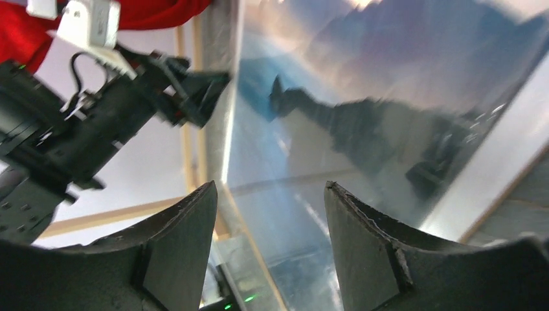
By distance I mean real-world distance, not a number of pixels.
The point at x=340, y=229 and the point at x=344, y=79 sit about 4 in from each other.
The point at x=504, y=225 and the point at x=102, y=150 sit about 13 in from each other.
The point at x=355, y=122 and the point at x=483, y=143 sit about 3 in from each other.
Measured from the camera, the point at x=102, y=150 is 11 in away.
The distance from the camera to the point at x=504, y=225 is 4 in.
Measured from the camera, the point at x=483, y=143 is 4 in away.
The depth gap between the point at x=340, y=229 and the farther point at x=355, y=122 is 2 in.
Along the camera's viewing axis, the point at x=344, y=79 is 7 in out.
